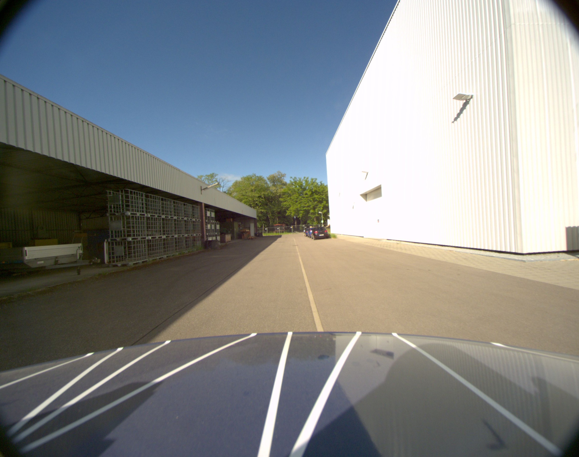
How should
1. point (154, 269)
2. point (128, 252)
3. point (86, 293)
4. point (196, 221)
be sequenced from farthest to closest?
1. point (196, 221)
2. point (128, 252)
3. point (154, 269)
4. point (86, 293)

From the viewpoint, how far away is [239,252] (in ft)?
48.5

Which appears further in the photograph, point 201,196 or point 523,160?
point 201,196

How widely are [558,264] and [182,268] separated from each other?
12.9 m

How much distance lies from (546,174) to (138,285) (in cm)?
1314

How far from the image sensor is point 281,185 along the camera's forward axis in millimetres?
61155

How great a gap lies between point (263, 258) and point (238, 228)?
967 inches

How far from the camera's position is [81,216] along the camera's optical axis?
822 inches

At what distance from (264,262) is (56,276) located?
8263mm

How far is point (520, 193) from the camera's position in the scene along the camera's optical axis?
6.23 m

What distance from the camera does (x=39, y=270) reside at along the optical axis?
704cm

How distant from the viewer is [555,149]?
6224mm

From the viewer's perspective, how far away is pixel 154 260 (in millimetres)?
10641

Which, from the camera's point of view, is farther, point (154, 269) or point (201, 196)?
point (201, 196)

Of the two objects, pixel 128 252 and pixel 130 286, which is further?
pixel 128 252

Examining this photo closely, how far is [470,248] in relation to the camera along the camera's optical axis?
8.12 metres

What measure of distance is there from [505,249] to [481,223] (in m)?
1.22

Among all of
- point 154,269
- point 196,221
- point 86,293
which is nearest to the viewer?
point 86,293

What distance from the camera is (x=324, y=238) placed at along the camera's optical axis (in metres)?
25.7

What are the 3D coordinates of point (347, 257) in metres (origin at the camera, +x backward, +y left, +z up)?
(-9.90, -2.74, -1.32)

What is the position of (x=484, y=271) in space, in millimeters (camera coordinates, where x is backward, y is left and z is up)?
(-5653, -5392, -1142)

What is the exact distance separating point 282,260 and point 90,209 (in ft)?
72.5

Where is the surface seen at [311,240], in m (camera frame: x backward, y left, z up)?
(-23.25, -2.36, -1.17)
